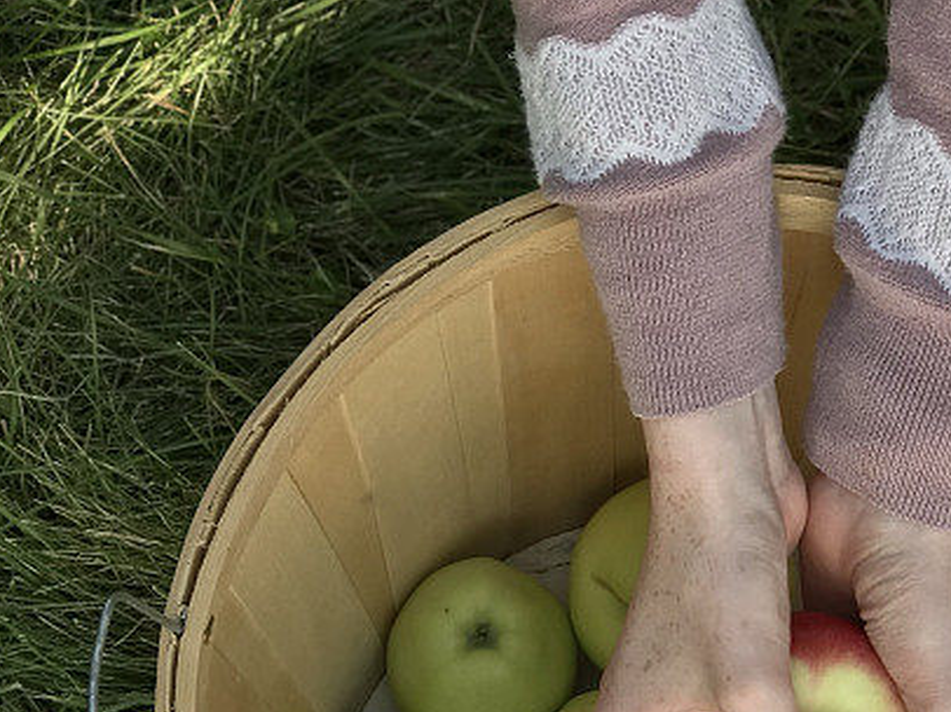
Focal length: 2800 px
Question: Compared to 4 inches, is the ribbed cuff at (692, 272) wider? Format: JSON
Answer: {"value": false}

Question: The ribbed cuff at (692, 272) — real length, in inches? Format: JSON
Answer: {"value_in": 3.2}

